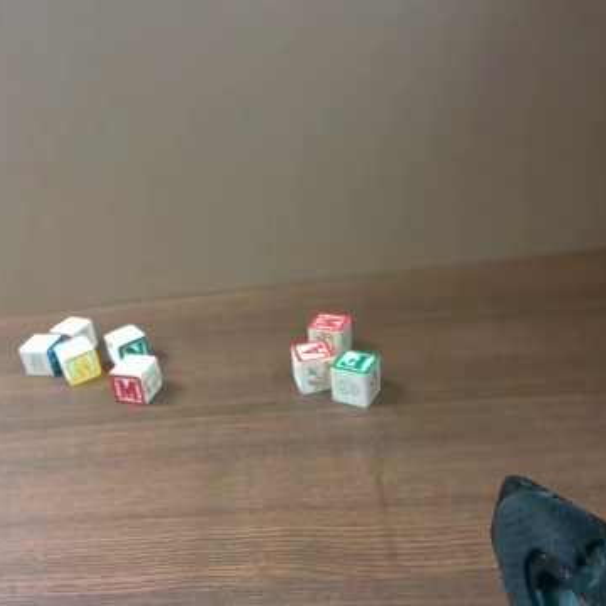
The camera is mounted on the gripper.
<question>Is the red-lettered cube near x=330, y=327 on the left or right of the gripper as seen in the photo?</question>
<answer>Looks like right.</answer>
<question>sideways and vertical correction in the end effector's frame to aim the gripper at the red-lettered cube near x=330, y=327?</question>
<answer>You'd move 8.5 centimetres right and 14.6 centimetres down.</answer>
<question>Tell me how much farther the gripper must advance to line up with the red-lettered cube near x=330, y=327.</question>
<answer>Roughly 35.2 centimetres ahead of the tips.</answer>
